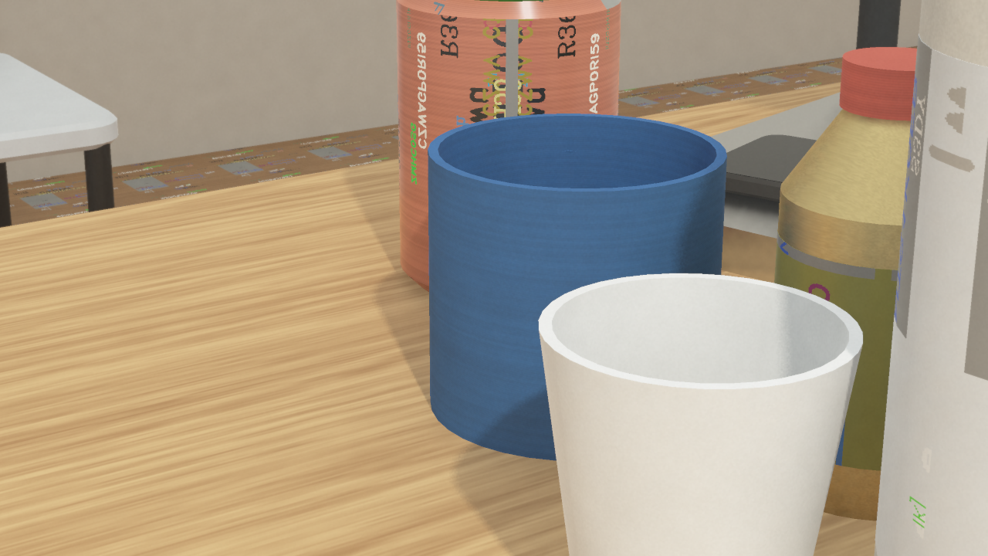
closest to cam between pixel (697, 165) and pixel (810, 232)? Pixel (810, 232).
closest to cam between pixel (419, 134) and pixel (687, 328)? Pixel (687, 328).
closest to cam between pixel (728, 434) and the mug located at (549, 248)? Pixel (728, 434).
closest to cam between pixel (414, 209) and pixel (384, 93)? Pixel (414, 209).
Kindly provide the distance between pixel (728, 434) and the mug located at (549, 248). Answer in cm. Around 13.4 cm.
Give an estimate of the distance between pixel (419, 134) and pixel (810, 232). Answer in cm. Around 19.7 cm.
